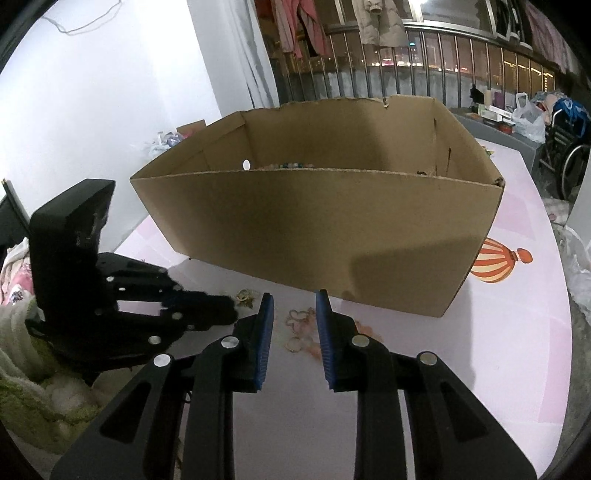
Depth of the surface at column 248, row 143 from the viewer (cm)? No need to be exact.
Approximately 36 centimeters
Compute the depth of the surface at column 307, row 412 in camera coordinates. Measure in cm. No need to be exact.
Approximately 12 centimeters
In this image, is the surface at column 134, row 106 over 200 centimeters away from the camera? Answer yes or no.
No
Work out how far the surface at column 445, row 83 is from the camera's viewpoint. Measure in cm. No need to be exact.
Approximately 129 centimeters
